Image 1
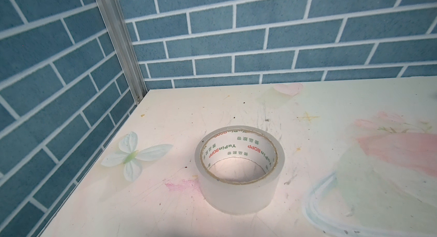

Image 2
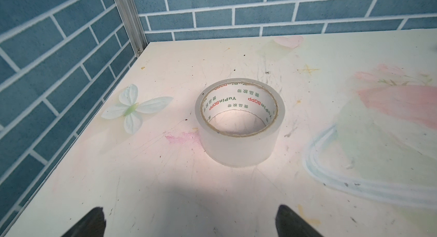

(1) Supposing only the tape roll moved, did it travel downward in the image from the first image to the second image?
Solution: no
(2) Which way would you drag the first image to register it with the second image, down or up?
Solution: up
